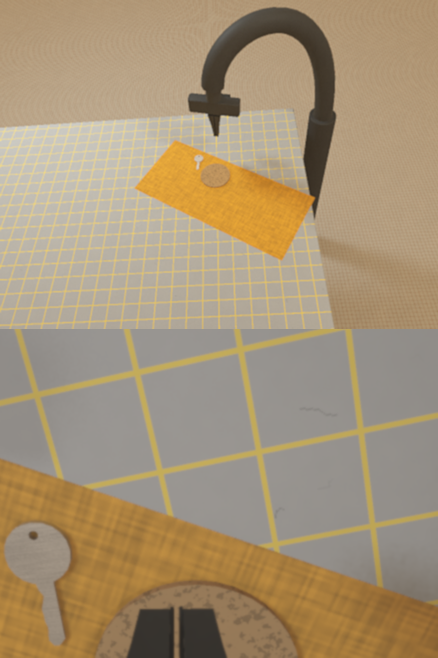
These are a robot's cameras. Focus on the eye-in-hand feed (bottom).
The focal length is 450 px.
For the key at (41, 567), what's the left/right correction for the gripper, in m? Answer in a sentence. The left/right displacement of the key at (41, 567) relative to the tool tip is 0.056 m to the left.
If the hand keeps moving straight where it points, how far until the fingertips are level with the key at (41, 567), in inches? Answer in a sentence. The gripper's remaining advance to be level with the key at (41, 567) is 3.7 in.
